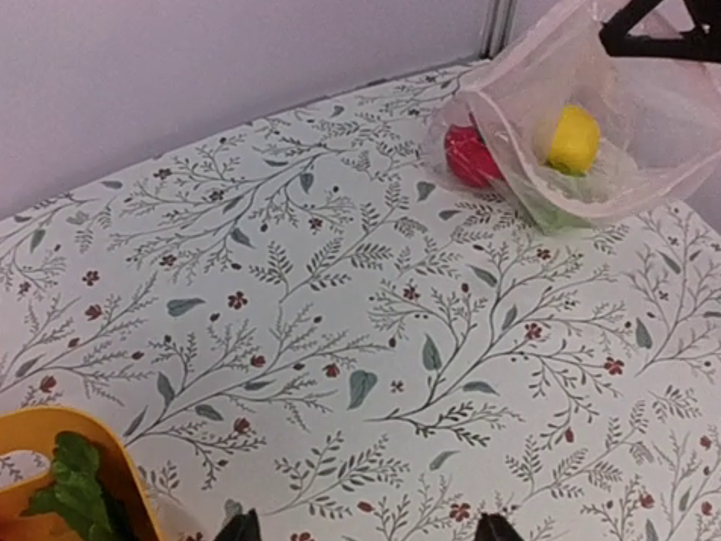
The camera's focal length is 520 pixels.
In this photo, of the spot at (71, 429) and the spot at (12, 261), the more distant one is the spot at (12, 261).
Of the spot at (91, 272) and the spot at (350, 538), the camera is closer to the spot at (350, 538).
Of the two, the spot at (405, 434) and the spot at (417, 143), the one nearest the camera is the spot at (405, 434).
The camera is separated from the spot at (455, 479) by 0.32 metres.
